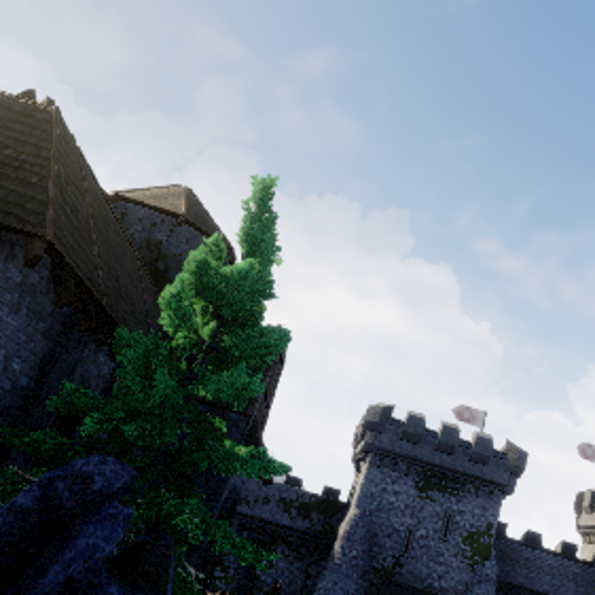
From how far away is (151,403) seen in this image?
12.5 meters

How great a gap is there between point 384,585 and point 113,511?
38.2 m

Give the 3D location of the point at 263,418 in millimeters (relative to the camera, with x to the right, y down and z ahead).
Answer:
(-1028, 4760, 28003)

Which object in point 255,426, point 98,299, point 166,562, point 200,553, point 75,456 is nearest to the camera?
point 166,562

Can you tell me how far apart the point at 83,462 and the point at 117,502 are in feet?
3.12

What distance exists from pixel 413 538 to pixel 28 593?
39.6 meters

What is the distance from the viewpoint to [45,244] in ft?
37.3

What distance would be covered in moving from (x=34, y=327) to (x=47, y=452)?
221 centimetres

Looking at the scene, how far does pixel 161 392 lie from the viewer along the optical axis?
1244 cm

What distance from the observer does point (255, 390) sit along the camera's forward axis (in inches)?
524

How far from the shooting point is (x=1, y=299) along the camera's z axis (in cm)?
1192

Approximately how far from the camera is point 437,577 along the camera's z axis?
147ft

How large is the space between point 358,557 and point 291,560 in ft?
18.6

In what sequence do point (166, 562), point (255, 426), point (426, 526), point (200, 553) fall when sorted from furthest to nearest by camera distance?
point (426, 526), point (255, 426), point (200, 553), point (166, 562)

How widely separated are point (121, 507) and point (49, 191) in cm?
526

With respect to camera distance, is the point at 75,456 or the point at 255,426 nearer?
the point at 75,456

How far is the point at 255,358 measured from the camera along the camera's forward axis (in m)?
14.3

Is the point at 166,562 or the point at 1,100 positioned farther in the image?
the point at 1,100

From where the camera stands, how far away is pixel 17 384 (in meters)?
13.6

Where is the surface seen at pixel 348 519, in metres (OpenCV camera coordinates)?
(3.83, 14.77, 46.10)

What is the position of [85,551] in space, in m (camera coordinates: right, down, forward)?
(-2.64, 3.34, 9.91)

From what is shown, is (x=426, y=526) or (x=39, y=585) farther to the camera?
(x=426, y=526)

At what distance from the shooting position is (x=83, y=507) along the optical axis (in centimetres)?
1098
